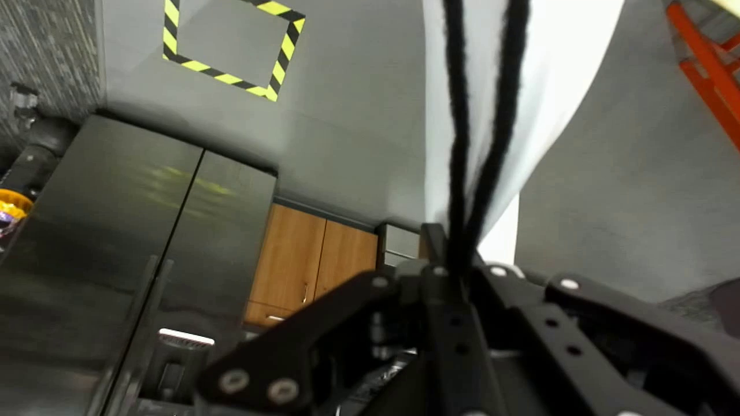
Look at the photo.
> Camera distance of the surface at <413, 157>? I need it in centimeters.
228.9
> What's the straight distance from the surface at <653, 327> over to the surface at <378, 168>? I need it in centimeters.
231.1
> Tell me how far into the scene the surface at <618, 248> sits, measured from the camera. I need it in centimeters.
284.4
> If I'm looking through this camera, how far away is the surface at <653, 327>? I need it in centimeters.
10.1
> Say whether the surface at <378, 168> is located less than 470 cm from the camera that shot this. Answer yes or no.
Yes
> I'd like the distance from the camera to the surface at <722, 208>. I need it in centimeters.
239.3
